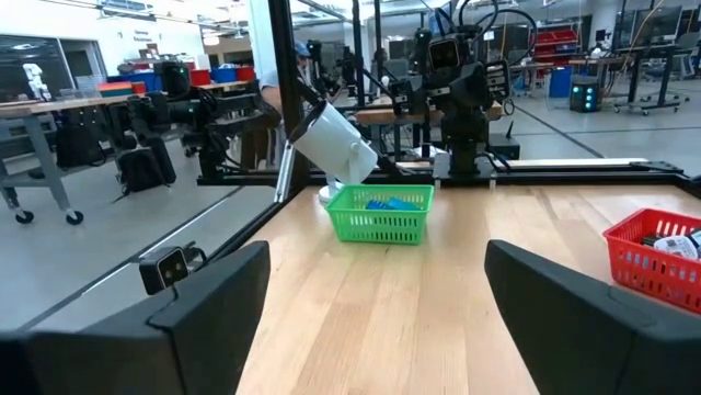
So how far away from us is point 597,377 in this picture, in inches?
2.6
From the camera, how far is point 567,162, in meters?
0.766
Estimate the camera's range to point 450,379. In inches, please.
11.3
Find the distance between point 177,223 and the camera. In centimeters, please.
273.4
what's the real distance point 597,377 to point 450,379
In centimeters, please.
25.4
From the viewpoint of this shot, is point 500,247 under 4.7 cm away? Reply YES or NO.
NO
